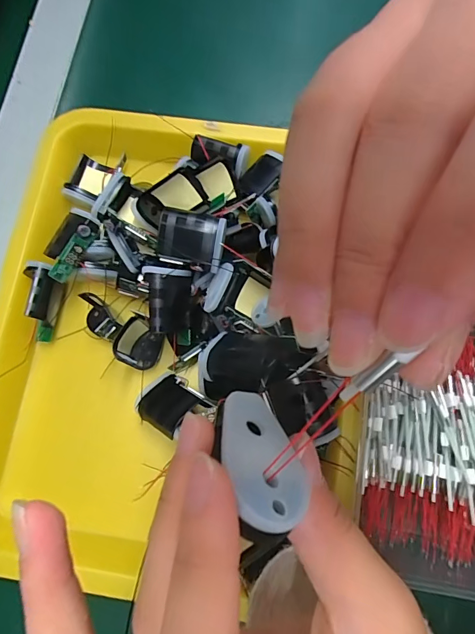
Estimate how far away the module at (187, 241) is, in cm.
26.2
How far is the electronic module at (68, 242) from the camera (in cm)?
29.0
